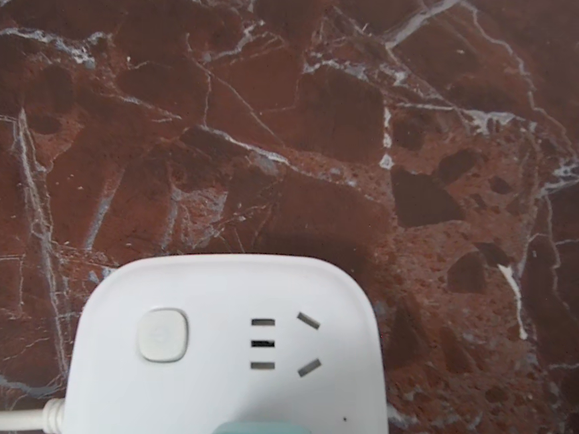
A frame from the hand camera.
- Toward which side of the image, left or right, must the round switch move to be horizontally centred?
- right
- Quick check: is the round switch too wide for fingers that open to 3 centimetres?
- nope
